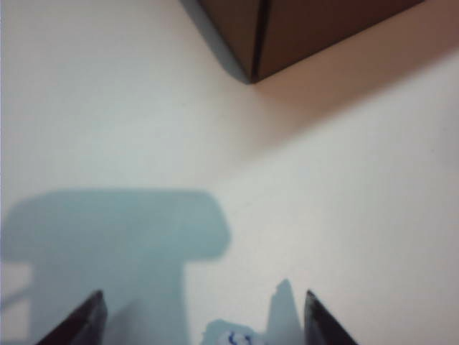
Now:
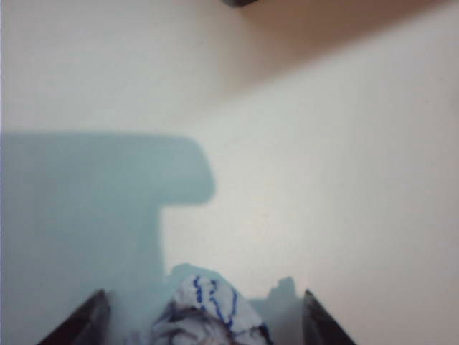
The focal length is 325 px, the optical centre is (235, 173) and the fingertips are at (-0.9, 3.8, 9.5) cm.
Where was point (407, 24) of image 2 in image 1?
[405, 83]
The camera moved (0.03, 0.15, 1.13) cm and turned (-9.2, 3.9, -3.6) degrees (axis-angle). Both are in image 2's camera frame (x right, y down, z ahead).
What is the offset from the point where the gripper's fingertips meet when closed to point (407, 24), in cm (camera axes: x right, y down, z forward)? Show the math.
Match in image 1: (405, 83)
Lens distortion: small
With the camera's turn undone = (405, 83) rotated by (9.2, -3.9, 3.6) degrees = (393, 39)
Parallax in y = 39 - 24 = 15 px
Pixels from centre = 39 - 173 = -134 px
Depth = (focal length · move down - pixels from centre · move ahead) / parallax = (325 · 0.15 - (-134) · 1.13) / 15 = (48.75 - (-151.42)) / 15 = 200.17 / 15 = 13.3 cm
Right of the camera = (x - centre x) · depth / focal length = (407 - 235) · 13.3 / 325 = 7.0 cm
Down from the camera = (y - centre y) · depth / focal length = (24 - 173) · 13.3 / 325 = -6.1 cm
Offset = (right, down, depth) - fingertips = (7.0, -6.1, 13.3) - (-0.9, 3.8, 9.5) = (7.9, -9.9, 3.8) cm
If I closed now, would that point be between the fingertips? no
